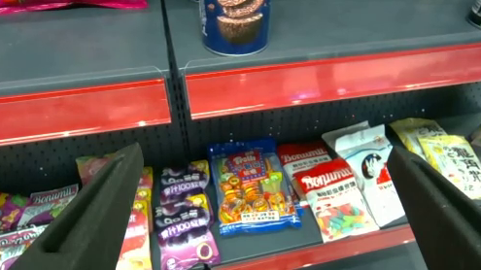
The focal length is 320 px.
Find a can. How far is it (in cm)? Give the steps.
Pixel: (234, 9)
Endpoints: (201, 22), (268, 22)
Span in the image = 268 − 201 = 67 px
Physical span ≈ 6.1 cm
Distance from the camera = focal length × physical span ÷ span in the image = 320 × 6.1 ÷ 67 = 29.1 cm
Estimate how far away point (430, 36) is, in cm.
32.8
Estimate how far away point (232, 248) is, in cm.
62.9
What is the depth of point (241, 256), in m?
0.62
